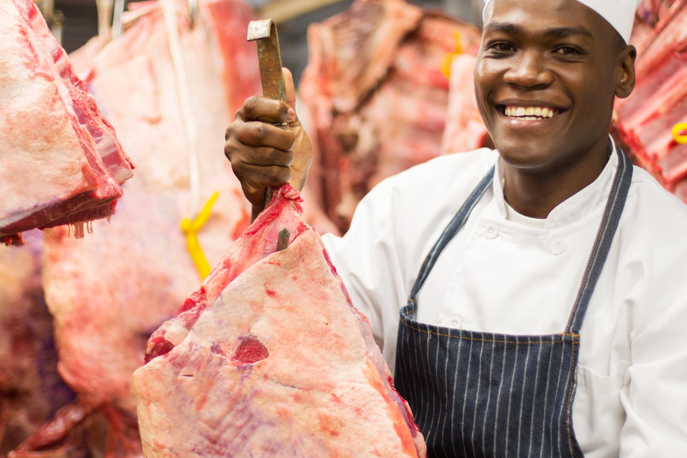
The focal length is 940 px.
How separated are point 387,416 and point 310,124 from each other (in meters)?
1.59

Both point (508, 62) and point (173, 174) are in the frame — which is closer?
point (508, 62)

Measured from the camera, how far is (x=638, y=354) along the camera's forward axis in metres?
1.45

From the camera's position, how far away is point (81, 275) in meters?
2.14

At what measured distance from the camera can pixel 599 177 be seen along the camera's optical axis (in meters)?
1.67

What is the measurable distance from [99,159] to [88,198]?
63 millimetres

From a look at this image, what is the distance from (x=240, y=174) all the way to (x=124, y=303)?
77 cm

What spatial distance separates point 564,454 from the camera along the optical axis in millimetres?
1485

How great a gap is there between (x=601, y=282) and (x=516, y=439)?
11.7 inches

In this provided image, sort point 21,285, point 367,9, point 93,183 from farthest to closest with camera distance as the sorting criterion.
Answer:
1. point 367,9
2. point 21,285
3. point 93,183

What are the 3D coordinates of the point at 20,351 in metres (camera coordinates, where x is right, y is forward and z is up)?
(-0.80, 2.35, -0.30)

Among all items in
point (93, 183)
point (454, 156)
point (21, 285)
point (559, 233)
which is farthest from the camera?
point (21, 285)

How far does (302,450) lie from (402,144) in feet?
5.01

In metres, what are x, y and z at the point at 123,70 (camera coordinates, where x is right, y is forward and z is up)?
(-0.53, 2.31, 0.38)

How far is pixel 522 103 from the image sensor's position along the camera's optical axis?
155 centimetres

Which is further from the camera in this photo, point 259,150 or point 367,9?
point 367,9

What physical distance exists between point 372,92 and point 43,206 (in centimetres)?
159

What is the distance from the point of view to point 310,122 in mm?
2861

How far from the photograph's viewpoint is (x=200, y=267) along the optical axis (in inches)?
85.0

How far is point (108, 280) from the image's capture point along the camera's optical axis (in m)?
2.15

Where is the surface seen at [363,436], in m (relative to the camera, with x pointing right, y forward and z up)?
(0.03, 1.39, -0.31)

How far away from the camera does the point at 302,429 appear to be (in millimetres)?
1428

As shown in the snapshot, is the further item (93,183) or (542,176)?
(542,176)
